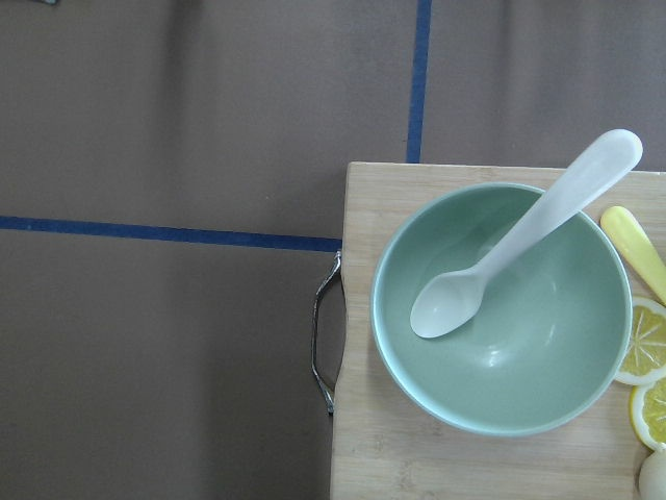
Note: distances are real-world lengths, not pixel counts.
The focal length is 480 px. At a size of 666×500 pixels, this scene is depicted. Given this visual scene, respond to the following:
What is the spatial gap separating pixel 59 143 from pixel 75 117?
0.077 ft

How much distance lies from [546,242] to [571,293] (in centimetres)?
3.4

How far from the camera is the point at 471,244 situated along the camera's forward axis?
30.6 centimetres

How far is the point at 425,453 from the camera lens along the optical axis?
331mm

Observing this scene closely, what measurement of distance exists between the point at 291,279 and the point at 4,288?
22.5 cm

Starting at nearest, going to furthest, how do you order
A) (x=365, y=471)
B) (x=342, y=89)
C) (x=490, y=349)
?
(x=490, y=349) → (x=365, y=471) → (x=342, y=89)

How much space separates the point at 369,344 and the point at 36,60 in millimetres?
338

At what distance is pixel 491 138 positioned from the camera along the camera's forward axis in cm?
34.9

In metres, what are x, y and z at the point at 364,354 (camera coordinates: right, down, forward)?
(0.021, 0.074, 0.335)

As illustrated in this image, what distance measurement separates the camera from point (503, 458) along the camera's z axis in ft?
1.075

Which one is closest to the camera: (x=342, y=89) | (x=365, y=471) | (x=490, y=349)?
(x=490, y=349)

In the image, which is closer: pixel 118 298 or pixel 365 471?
pixel 365 471

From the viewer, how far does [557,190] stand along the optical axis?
248mm

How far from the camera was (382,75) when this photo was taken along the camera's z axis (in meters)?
0.356

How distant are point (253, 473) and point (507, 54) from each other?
14.10 inches

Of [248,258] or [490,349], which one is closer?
[490,349]

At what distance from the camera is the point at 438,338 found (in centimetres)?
30.9

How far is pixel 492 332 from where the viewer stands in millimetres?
308

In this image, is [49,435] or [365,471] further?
[49,435]

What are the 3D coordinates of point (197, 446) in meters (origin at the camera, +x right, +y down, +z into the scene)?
(-0.102, 0.147, 0.358)

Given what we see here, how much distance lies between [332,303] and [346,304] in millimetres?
16

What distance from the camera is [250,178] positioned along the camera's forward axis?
14.21 inches

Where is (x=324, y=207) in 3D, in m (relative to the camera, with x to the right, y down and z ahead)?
(-0.008, -0.030, 0.356)
